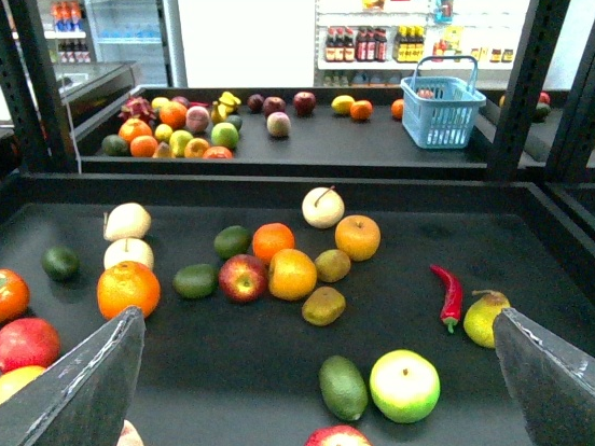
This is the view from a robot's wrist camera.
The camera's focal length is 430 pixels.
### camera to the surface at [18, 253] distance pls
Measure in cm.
About 82.8cm

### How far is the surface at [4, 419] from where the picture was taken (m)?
About 0.063m

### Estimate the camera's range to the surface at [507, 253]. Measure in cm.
About 86.3cm

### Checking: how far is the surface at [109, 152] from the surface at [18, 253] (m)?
About 0.530m

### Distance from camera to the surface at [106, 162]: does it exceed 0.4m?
Yep

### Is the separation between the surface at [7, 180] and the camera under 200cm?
Yep

